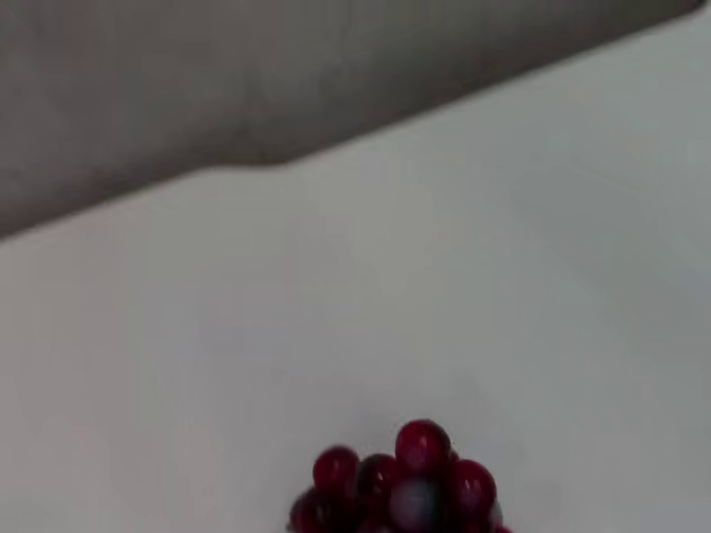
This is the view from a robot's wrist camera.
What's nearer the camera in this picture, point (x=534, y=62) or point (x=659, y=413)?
Point (x=659, y=413) is nearer the lens.
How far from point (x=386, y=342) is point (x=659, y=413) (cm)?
approx 12.6 centimeters
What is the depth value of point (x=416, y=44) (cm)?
That's 42.5 centimeters.
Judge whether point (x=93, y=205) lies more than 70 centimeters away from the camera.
No.
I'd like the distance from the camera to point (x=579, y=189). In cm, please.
Maybe 39.4 centimeters.
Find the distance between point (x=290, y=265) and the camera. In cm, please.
That's 38.3 centimeters.
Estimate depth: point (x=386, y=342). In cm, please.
Close to 33.9 centimeters.
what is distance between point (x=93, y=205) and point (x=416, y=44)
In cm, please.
roughly 23.1 centimeters
